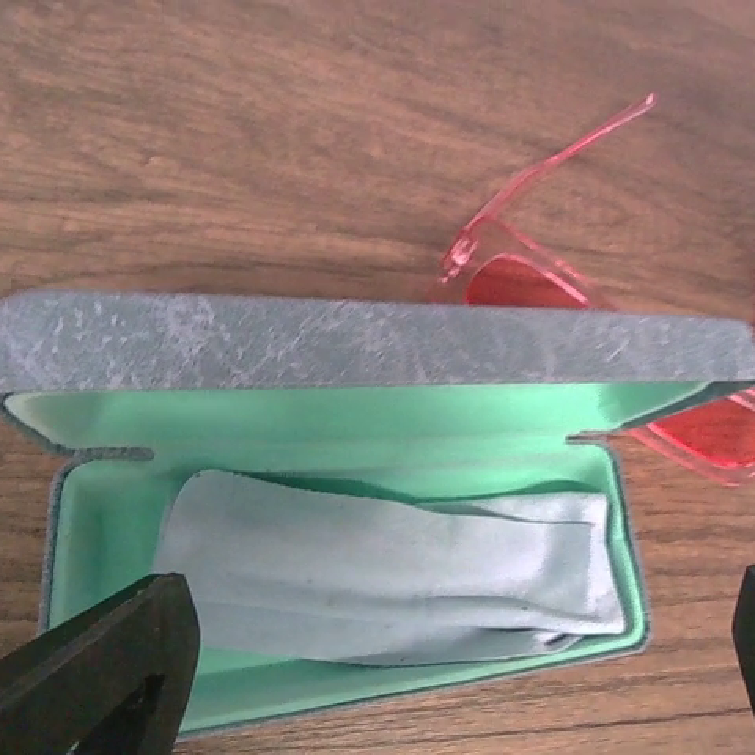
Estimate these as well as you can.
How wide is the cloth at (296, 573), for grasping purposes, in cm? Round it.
4 centimeters.

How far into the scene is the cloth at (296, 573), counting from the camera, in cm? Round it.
16 centimeters.

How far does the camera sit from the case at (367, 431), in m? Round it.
0.16 meters.

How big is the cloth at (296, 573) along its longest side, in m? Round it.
0.13 meters.

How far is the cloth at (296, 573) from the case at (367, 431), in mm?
42 millimeters.

